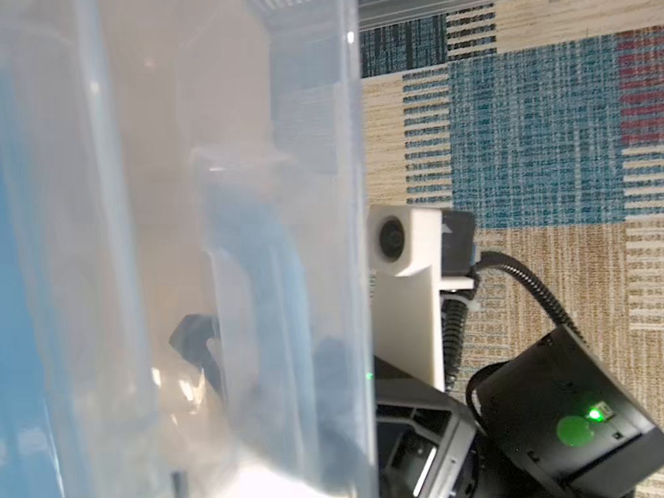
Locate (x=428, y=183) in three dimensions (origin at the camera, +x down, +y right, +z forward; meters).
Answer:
(-0.087, 0.130, 0.634)

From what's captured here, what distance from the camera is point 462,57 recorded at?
2.036 ft

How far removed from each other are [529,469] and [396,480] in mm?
179

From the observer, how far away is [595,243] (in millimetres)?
583

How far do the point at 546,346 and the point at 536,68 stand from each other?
469 millimetres

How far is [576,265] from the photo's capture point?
588 mm

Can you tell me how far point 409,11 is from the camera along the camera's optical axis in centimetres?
62.7

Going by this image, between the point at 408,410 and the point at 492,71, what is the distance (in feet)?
1.799

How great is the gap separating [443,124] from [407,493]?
596mm

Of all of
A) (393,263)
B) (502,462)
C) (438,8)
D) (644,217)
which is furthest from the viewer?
(438,8)

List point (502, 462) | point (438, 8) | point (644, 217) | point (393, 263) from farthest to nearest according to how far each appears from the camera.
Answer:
point (438, 8) → point (644, 217) → point (502, 462) → point (393, 263)

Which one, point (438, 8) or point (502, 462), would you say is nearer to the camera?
point (502, 462)

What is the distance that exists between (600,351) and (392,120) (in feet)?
1.265

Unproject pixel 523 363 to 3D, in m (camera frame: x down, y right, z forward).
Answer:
(0.057, 0.099, 0.246)

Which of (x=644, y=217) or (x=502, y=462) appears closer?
(x=502, y=462)

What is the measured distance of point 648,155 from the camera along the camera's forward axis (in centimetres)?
56.8

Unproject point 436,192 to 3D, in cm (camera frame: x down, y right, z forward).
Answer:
(-7.5, 14.1, 63.1)

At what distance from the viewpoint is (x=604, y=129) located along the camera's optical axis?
57.9 cm

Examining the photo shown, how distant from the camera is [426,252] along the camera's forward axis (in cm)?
21.2

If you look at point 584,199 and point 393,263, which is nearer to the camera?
point 393,263

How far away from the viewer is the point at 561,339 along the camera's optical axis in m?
0.239

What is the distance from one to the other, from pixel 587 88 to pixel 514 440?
1.634 ft

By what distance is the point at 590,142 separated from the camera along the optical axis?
0.583 m
